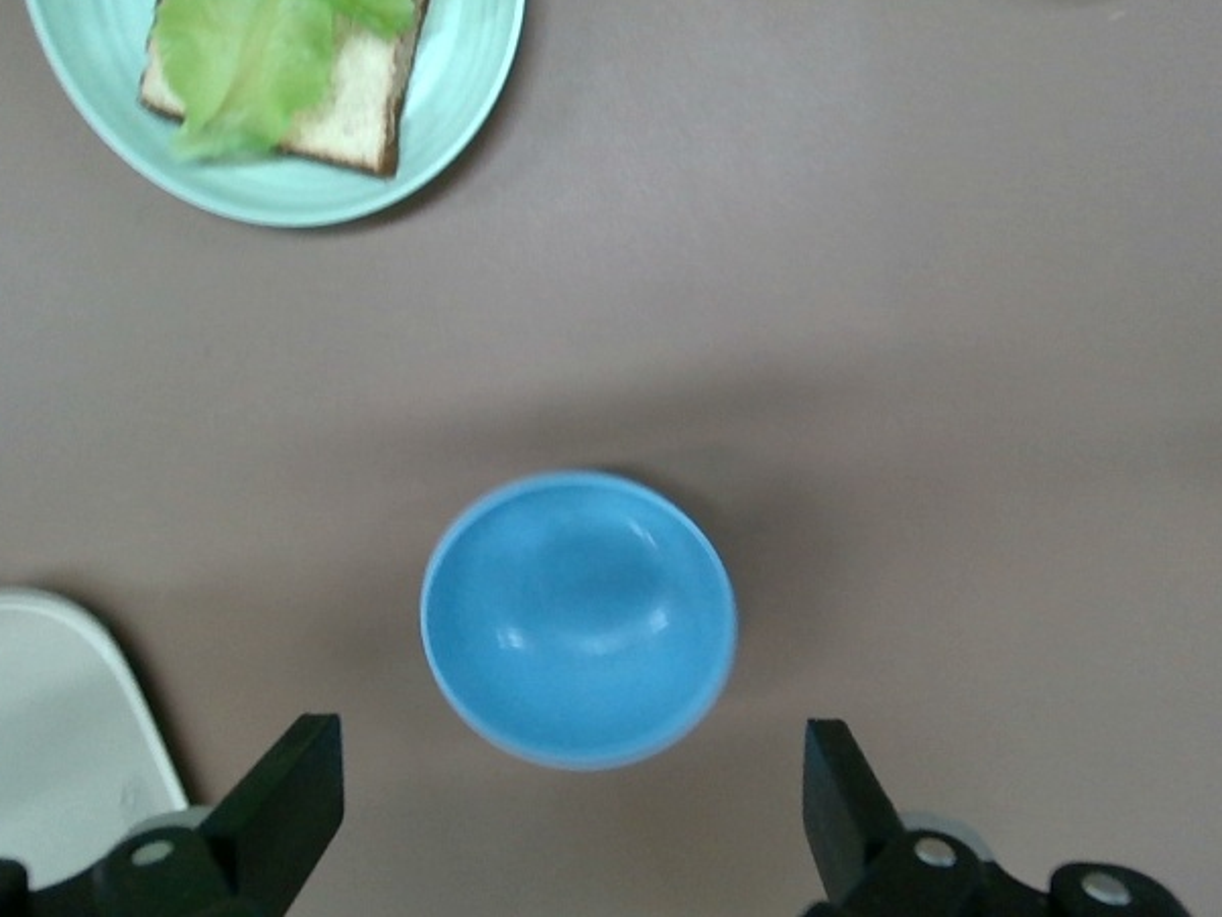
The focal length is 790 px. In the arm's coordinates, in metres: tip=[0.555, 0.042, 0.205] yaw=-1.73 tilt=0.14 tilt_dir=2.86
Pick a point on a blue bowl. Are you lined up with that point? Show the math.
Blue bowl: at (582, 617)
Going straight down, the gripper lands at: (610, 481)
Offset right in the picture ≈ -0.016 m
Offset up in the picture ≈ -0.073 m
Picture right, in the arm's axes = (cos(yaw), sin(yaw)) = (cos(-1.73), sin(-1.73)) = (-0.159, -0.987)
Picture up, in the arm's axes = (-sin(yaw), cos(yaw)) = (0.987, -0.159)
Move = offset right * picture right + offset up * picture up = -0.016 * (-0.159, -0.987) + (-0.073) * (0.987, -0.159) = (-0.070, 0.027) m
New position = tip + move = (0.555, 0.042) + (-0.070, 0.027) = (0.485, 0.069) m
Length of the move = sqrt((-0.070)^2 + 0.027^2) = 0.075 m
Lined up (within 0.02 m)? 0.075 >= 0.02, so no
